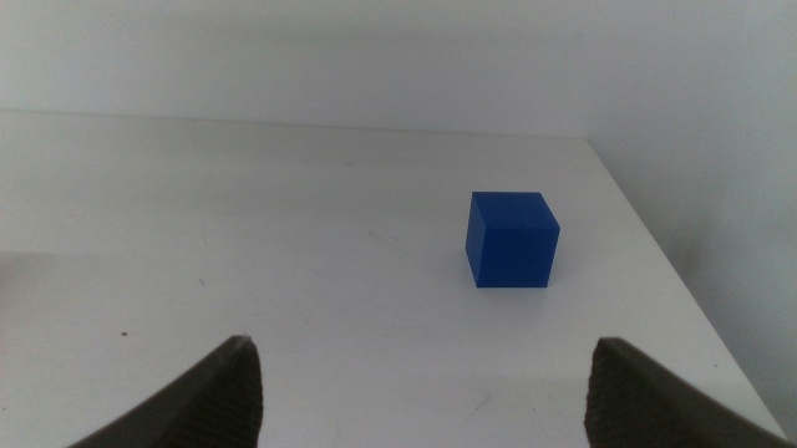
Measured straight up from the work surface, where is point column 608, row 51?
approximately 10.4 centimetres

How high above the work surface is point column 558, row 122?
approximately 2.0 centimetres

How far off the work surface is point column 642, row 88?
approximately 6.9 centimetres

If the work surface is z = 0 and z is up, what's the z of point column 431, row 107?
approximately 2.4 centimetres

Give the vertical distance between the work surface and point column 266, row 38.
approximately 8.3 centimetres

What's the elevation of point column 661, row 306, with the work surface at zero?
approximately 0.0 centimetres

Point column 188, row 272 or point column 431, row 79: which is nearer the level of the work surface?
point column 188, row 272

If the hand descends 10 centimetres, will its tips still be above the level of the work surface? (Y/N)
Y

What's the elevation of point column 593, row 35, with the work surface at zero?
approximately 11.9 centimetres

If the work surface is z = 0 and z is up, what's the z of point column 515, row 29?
approximately 11.8 centimetres

